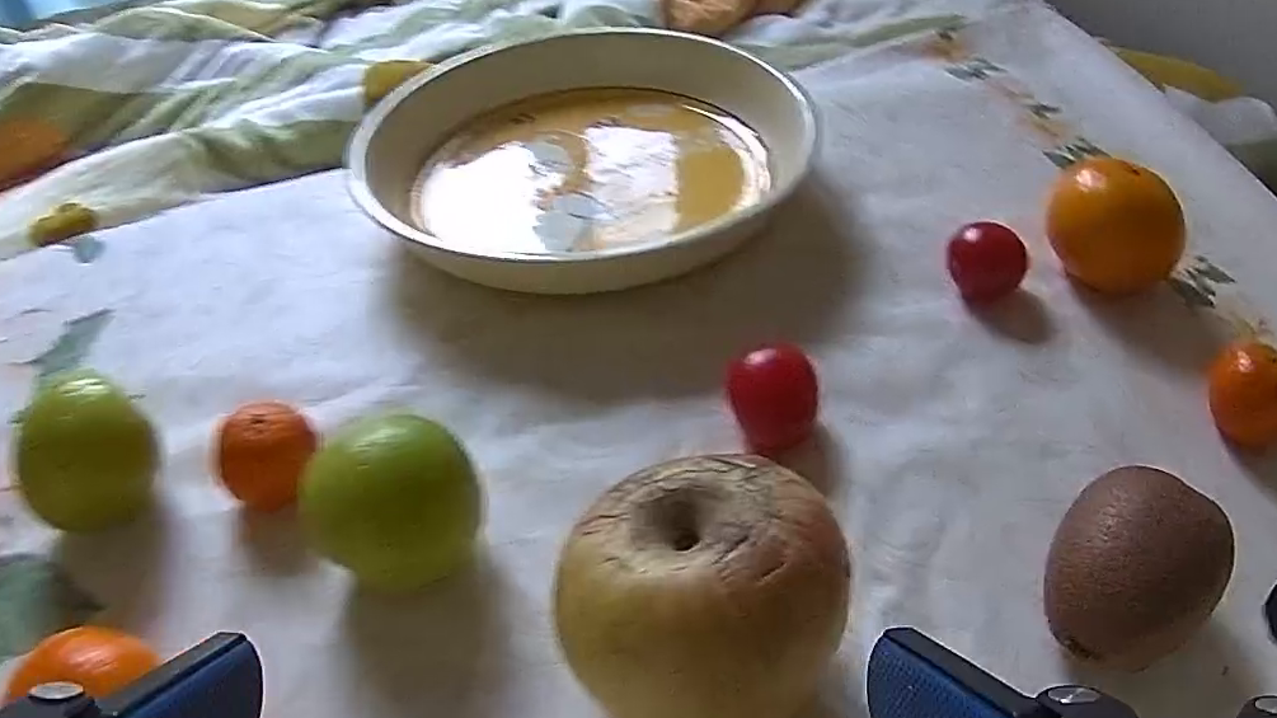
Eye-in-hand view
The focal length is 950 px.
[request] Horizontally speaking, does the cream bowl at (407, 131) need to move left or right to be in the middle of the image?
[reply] right
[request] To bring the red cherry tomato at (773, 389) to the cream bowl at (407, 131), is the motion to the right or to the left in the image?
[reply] left
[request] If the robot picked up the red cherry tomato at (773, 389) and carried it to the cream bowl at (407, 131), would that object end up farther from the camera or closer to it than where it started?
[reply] farther
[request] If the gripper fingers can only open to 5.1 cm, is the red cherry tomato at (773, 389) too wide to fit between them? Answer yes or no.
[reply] no
